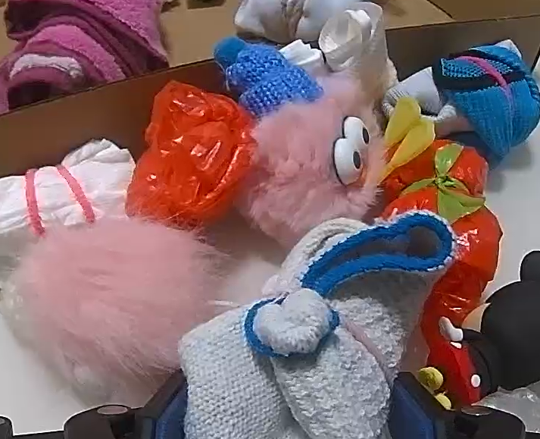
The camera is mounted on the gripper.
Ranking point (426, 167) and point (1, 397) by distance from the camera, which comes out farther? Between point (1, 397) and point (426, 167), the one that lies farther from the camera is point (426, 167).
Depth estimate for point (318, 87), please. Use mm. The depth of point (318, 87) is 199 millimeters.
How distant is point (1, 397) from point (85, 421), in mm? The distance of point (85, 421) from point (1, 397) is about 86 millimeters.
